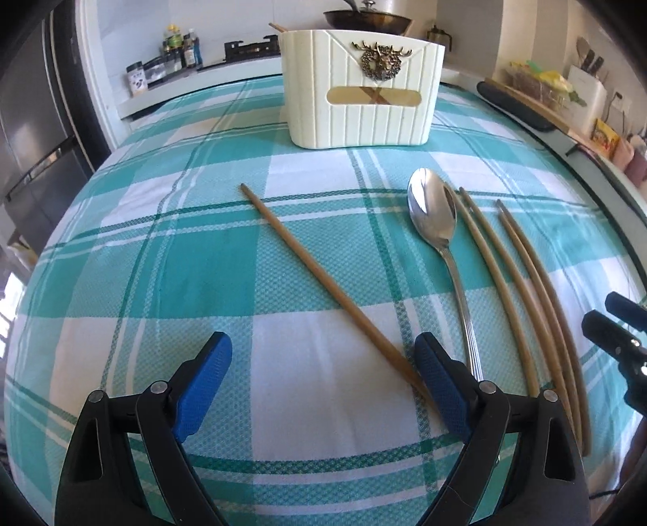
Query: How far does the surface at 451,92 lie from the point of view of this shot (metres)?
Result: It's roughly 0.476 m from the lens.
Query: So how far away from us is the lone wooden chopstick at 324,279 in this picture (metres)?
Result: Approximately 0.139 m.
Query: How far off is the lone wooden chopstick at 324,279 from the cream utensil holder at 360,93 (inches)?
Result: ~7.0 in
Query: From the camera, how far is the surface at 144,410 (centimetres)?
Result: The depth is 5.4 cm.
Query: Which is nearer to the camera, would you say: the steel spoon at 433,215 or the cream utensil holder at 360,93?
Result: That would be the steel spoon.
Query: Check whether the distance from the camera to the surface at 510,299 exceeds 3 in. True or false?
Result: True.
